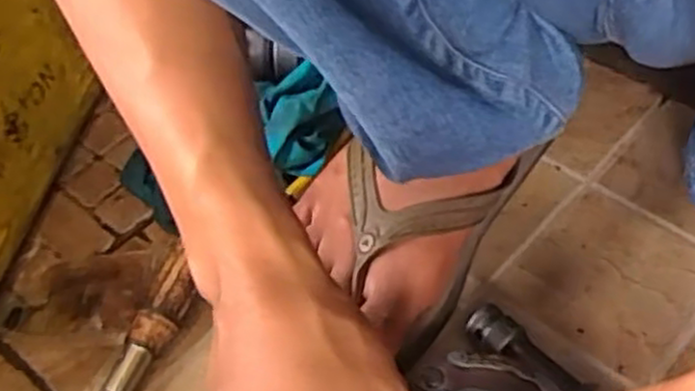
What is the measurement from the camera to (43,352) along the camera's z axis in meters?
0.432

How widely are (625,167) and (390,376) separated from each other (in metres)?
0.250

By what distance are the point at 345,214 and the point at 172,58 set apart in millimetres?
143

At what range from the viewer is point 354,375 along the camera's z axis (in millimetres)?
284

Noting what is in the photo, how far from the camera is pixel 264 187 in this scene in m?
0.313

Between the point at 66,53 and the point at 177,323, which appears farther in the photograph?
the point at 66,53

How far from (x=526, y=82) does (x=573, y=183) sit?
0.133m

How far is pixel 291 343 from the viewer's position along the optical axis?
28.8cm

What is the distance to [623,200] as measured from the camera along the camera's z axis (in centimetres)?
44.9

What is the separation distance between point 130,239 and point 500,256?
0.228 m

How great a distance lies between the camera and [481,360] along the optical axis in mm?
353

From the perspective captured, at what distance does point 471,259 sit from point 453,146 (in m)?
0.136

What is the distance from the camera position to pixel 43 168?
498mm

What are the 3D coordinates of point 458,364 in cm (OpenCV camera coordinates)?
(5.4, 8.2, 35.4)

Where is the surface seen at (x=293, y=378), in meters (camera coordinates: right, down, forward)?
(-0.020, 0.070, 0.282)

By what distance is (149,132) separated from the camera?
0.323 metres

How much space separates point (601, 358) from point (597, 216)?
9.6 centimetres

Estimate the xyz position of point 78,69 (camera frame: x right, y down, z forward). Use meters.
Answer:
(-0.176, -0.080, 0.529)

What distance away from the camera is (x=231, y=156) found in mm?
309
